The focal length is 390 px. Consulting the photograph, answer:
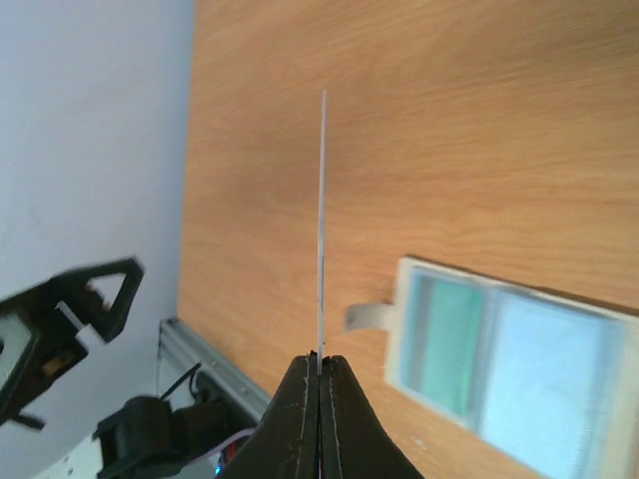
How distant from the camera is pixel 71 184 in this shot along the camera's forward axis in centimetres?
65.1

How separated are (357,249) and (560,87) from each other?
0.618ft

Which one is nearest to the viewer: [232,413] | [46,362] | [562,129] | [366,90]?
[562,129]

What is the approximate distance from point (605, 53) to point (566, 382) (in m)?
0.17

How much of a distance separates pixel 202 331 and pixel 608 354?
54.7cm

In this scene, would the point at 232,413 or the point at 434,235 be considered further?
the point at 232,413

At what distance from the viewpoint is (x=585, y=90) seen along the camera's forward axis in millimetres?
208

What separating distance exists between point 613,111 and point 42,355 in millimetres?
387

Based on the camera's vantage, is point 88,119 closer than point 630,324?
No

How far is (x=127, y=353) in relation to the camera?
746 mm

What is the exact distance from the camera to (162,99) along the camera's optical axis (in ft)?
2.36

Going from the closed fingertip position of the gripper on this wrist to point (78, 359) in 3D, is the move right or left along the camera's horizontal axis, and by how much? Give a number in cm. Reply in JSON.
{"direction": "left", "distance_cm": 18.6}

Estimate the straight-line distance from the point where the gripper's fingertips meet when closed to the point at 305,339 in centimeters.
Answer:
32.0

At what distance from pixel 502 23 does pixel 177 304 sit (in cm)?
72.7

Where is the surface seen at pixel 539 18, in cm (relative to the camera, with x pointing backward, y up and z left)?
(-22.6, 12.7, -13.0)

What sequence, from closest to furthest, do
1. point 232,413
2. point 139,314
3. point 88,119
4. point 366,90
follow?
point 366,90, point 232,413, point 88,119, point 139,314

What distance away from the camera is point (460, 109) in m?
0.27

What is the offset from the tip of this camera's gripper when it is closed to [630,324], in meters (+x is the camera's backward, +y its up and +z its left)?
(-0.092, -0.009, -0.151)

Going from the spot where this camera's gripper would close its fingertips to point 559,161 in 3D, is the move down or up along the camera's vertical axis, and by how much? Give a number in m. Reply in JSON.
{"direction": "up", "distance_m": 0.076}

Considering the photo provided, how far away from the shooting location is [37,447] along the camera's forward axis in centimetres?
68.1

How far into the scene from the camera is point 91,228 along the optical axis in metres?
0.68

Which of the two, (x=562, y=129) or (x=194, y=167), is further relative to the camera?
(x=194, y=167)

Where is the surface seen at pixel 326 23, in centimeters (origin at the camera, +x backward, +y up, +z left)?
(-38.2, 20.9, -1.0)

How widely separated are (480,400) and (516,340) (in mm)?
48

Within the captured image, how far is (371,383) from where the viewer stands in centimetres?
33.1

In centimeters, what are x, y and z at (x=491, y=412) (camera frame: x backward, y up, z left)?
(-24.0, -10.9, -10.8)

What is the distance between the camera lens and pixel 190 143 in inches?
26.52
